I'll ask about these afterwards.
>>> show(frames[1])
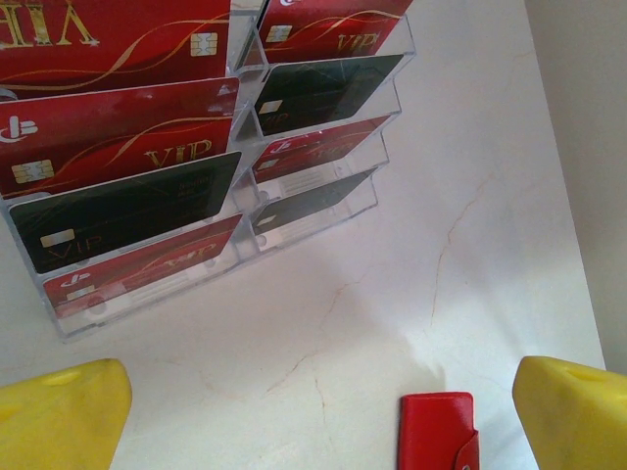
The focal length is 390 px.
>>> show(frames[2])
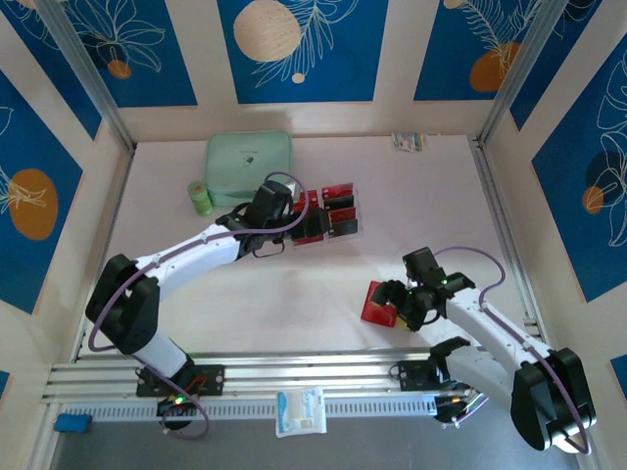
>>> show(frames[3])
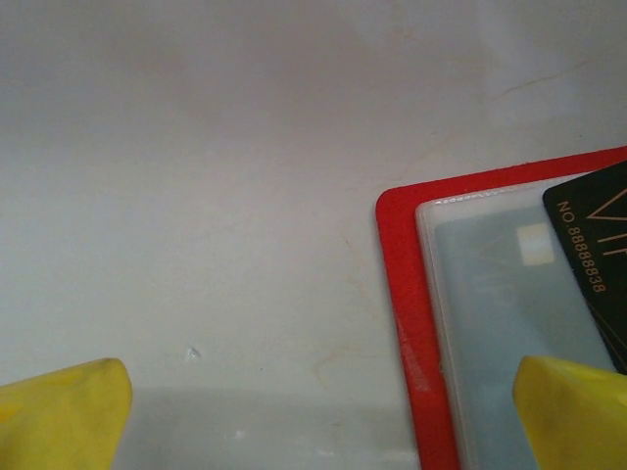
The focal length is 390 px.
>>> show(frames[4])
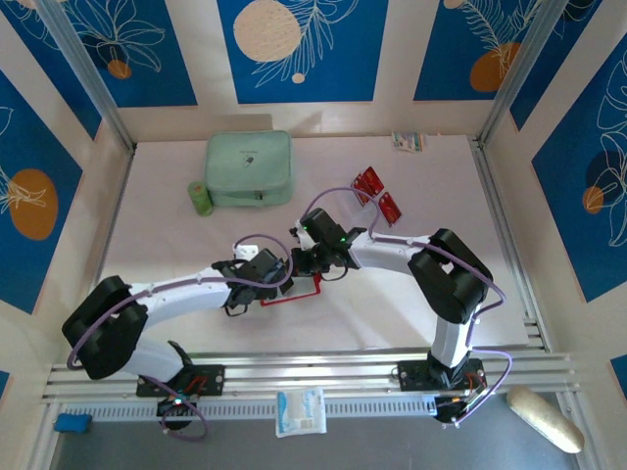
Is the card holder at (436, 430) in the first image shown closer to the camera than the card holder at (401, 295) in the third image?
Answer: no
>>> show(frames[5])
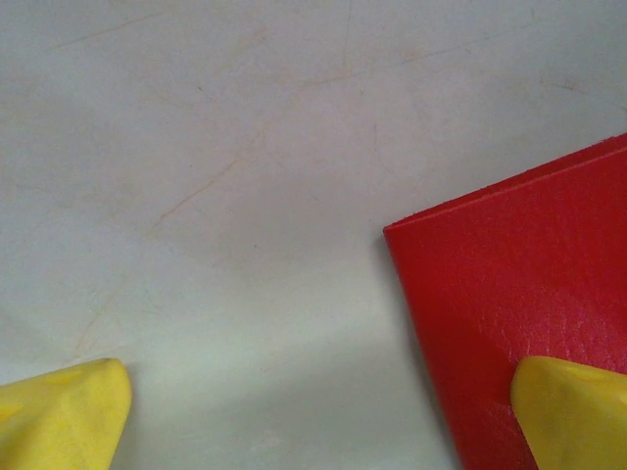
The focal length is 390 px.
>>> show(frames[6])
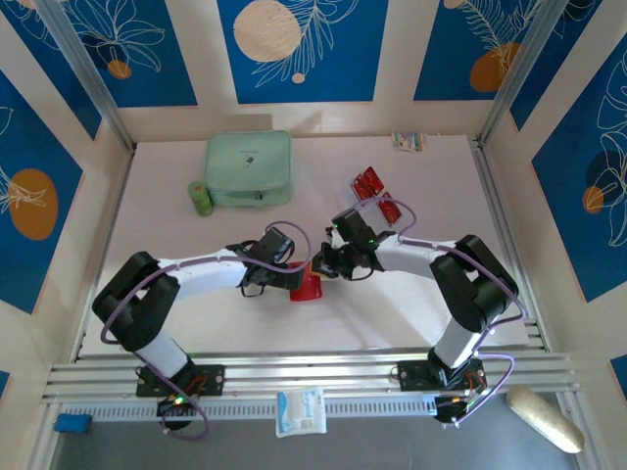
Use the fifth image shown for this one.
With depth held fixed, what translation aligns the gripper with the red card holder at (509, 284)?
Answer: 47 millimeters right / 19 millimeters up
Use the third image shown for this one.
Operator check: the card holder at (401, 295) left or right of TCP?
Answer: right
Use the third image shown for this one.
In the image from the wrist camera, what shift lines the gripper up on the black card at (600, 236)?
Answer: 75 millimeters right / 27 millimeters up
